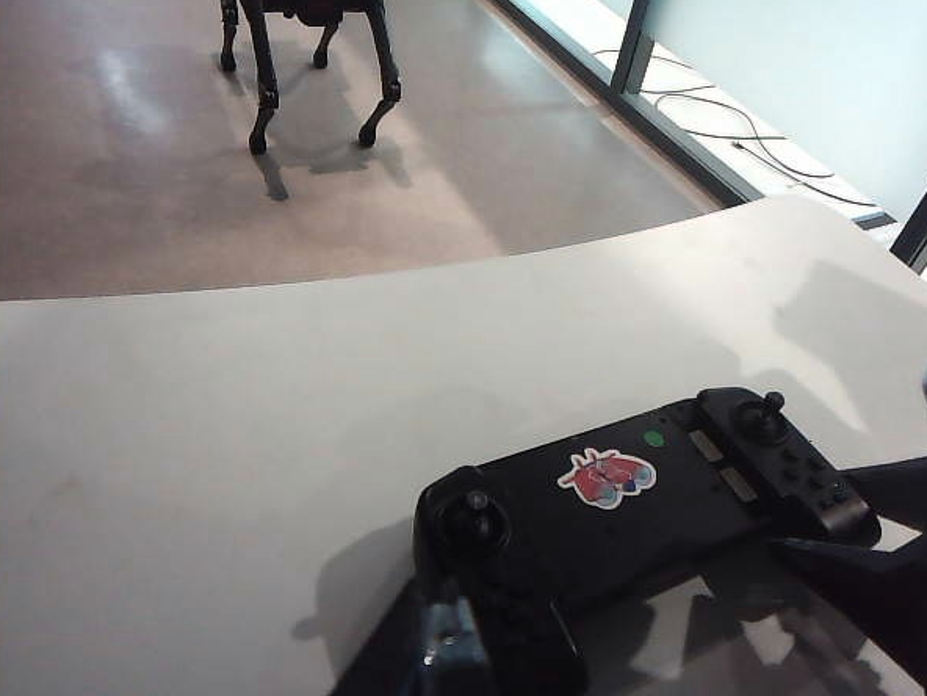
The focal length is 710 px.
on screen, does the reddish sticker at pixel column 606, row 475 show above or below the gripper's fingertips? above
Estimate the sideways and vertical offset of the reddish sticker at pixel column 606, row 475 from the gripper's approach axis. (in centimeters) right by 6.1 cm and down by 15.7 cm
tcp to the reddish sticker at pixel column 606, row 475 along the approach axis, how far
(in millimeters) 206 mm
